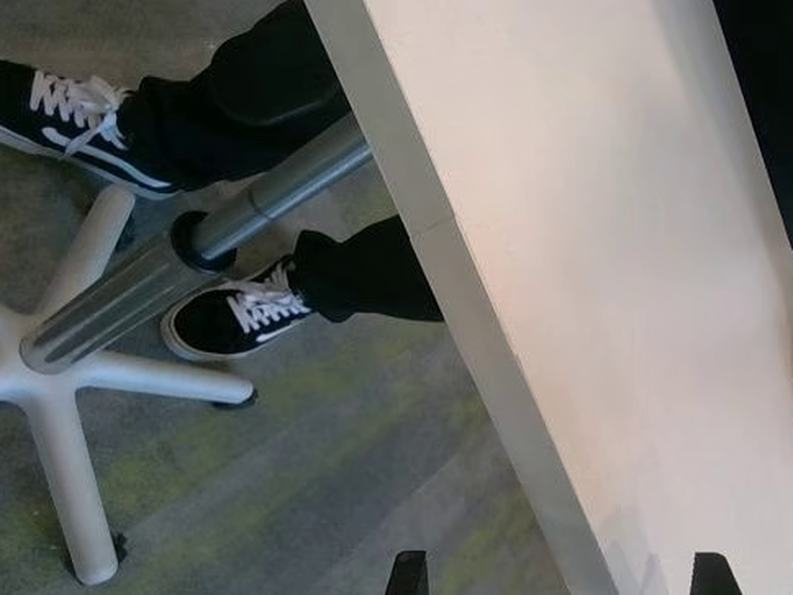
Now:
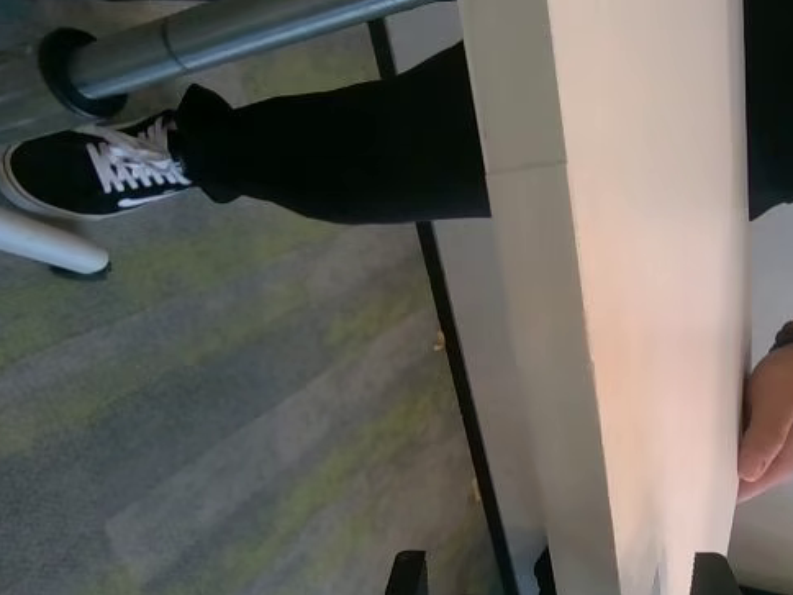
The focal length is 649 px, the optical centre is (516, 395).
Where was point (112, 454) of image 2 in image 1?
[279, 555]
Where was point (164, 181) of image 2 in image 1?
[289, 313]
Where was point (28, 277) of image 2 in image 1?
[197, 415]
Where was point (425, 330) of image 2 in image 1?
hidden
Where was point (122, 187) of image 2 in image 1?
[257, 326]
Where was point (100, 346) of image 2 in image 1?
[258, 462]
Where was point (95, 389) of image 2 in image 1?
[259, 500]
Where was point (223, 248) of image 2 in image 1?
[347, 360]
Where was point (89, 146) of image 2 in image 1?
[228, 298]
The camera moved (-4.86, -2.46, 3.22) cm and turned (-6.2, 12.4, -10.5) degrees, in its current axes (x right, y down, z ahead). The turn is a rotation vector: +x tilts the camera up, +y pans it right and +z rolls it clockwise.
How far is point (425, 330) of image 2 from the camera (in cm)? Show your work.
Same point in image 1: hidden, so can't triangulate
Depth ≈ 152.2 cm
